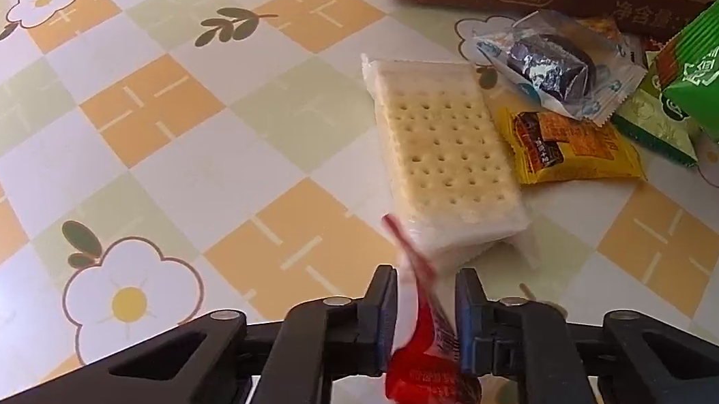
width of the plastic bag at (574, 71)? approx. 7.7 centimeters
